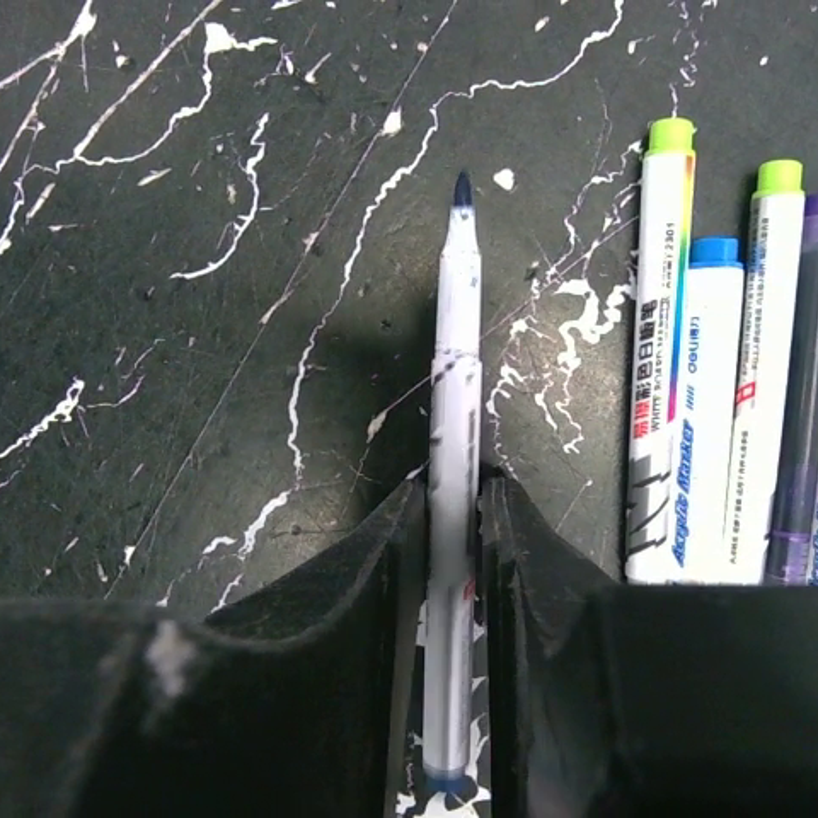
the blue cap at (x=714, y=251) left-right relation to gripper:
right
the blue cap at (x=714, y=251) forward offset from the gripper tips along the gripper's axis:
0.03 meters
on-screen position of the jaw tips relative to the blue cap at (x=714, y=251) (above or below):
below
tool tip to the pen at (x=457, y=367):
0.03 meters
